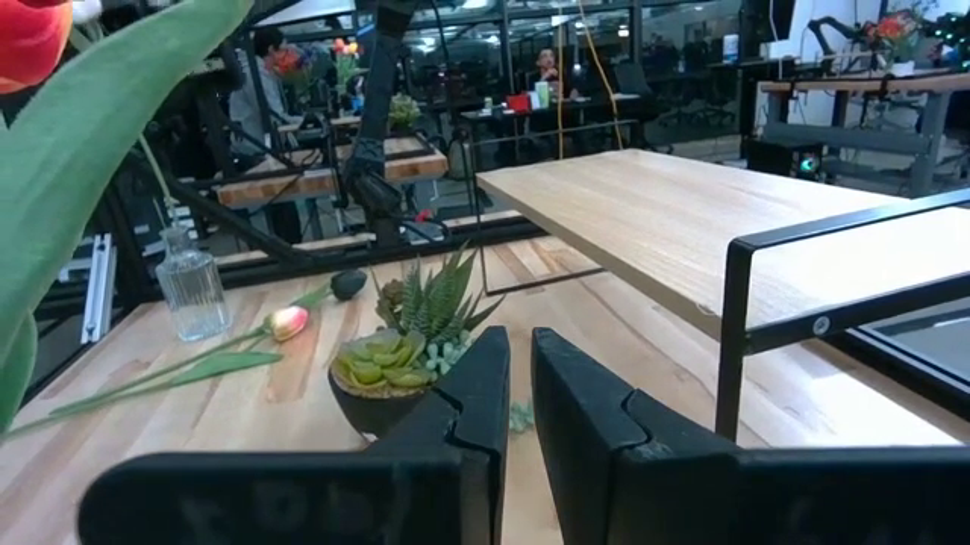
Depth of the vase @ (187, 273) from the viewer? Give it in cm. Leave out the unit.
54.9
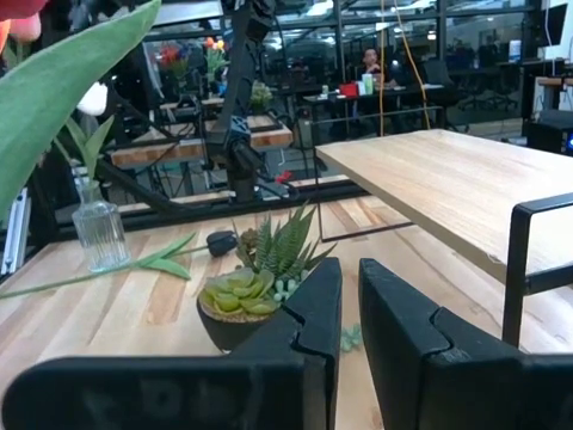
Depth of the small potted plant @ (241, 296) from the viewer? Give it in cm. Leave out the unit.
33.4
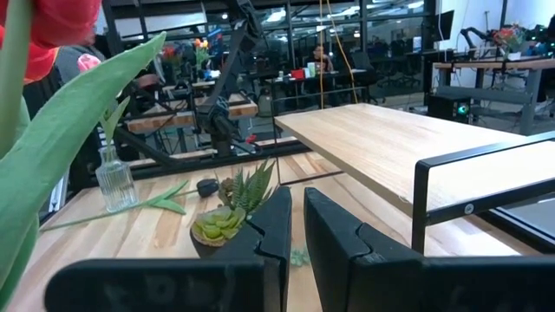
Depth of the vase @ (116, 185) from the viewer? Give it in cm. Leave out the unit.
56.4
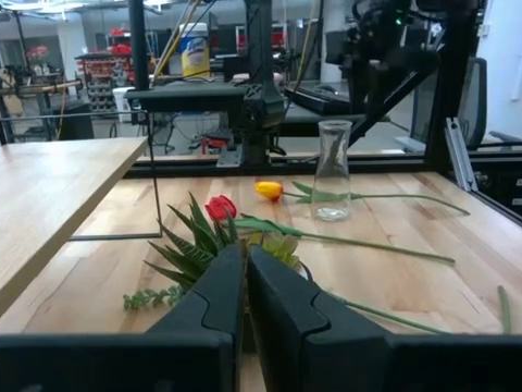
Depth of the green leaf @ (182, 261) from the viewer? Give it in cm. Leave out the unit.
30.2
